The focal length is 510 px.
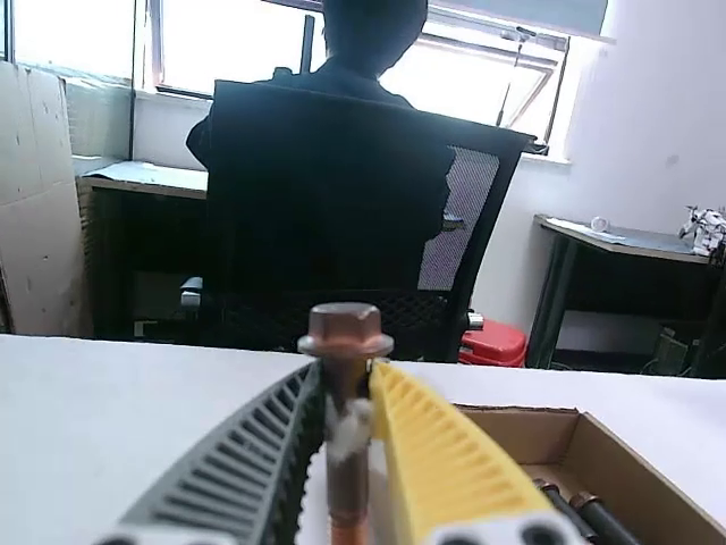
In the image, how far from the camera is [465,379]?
1.598 feet

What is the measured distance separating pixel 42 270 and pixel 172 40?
101.8 cm

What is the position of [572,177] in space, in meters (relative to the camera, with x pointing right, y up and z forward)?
(0.750, 0.348, 1.853)

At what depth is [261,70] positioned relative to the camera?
5.783 feet

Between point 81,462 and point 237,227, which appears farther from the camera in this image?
point 237,227

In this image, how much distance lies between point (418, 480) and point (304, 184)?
24.89 inches

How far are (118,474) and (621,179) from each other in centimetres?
196.1

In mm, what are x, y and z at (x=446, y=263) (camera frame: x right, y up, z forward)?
(127, 16, 792)

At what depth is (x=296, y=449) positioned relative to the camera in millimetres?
99

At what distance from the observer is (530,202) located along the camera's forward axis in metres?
1.858

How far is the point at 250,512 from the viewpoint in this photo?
0.082m

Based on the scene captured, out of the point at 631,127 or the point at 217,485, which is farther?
the point at 631,127

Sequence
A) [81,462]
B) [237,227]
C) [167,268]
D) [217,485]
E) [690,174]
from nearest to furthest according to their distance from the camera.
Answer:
[217,485]
[81,462]
[237,227]
[167,268]
[690,174]

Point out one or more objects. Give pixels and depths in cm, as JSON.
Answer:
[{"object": "copper bolt", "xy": [344, 386], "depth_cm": 12.1}]

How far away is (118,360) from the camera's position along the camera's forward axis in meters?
0.426

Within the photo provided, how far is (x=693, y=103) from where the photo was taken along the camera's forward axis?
182.5 centimetres

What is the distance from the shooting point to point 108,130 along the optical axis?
152.9 cm

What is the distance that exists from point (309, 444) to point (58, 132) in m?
1.282
